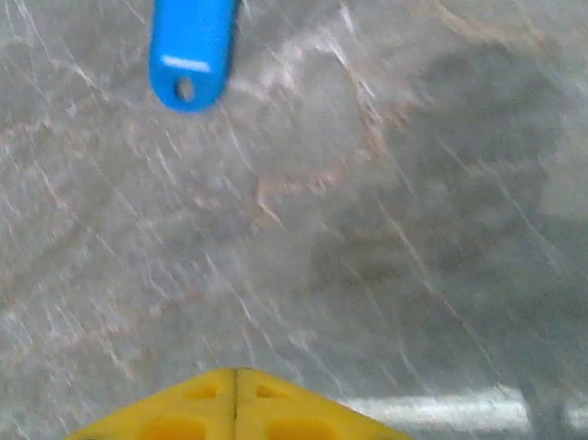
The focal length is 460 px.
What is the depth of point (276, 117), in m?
0.11
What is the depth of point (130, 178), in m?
0.13
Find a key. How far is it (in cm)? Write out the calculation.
Position in the image: (197, 18)
Edge pixels: (153, 20), (235, 29)
Size in pixels = √((235 − 153)² + (29 − 20)²) = 82 px
True size ≈ 2.0 cm
Depth = focal length × true size ÷ size in pixels = 460 × 2.0 ÷ 82 = 11.2 cm
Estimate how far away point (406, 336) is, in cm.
10.5
